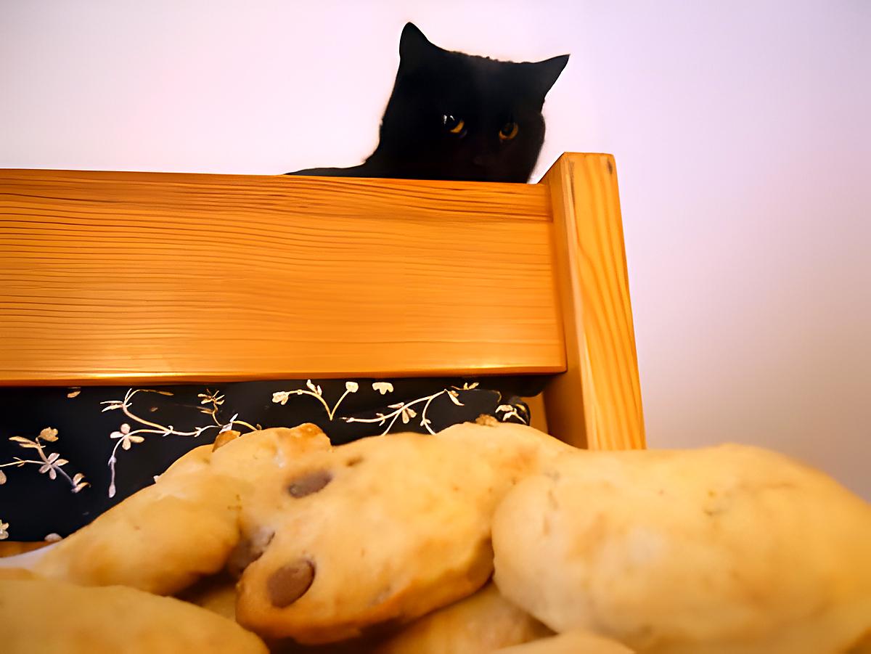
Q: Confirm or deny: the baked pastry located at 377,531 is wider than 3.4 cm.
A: yes
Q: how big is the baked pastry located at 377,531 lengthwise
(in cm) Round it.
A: Looks like 9 cm.
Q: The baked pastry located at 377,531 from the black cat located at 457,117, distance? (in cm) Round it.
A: About 36 cm.
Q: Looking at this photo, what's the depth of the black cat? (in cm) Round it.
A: 50 cm or so.
